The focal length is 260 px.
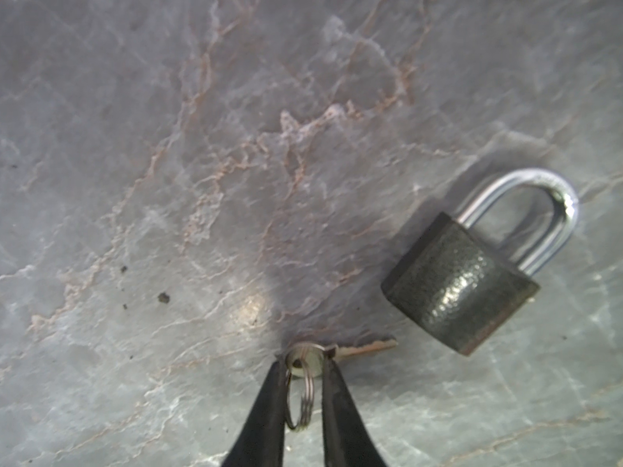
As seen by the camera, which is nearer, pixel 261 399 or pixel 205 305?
pixel 261 399

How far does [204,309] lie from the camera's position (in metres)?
0.096

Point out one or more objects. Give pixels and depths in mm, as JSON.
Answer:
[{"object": "key", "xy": [365, 347], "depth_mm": 95}, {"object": "dark padlock", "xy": [463, 278], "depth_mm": 72}]

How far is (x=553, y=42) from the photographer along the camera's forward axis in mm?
65

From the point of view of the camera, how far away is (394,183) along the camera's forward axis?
78 mm

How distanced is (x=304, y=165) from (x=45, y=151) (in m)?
0.087

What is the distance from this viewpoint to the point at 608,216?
0.076m

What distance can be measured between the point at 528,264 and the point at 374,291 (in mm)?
43

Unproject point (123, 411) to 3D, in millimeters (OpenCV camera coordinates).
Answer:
(-83, 73, 115)

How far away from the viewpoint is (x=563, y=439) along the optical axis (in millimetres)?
100

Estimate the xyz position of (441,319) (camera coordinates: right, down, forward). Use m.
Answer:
(0.037, 0.023, 0.076)

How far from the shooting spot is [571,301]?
84 mm

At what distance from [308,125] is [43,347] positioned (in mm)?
139

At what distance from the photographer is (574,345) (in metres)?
0.089

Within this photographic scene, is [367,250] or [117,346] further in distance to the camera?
[117,346]

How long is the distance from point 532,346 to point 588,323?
1.7 cm

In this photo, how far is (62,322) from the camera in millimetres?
104

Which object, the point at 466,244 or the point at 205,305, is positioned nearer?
the point at 466,244
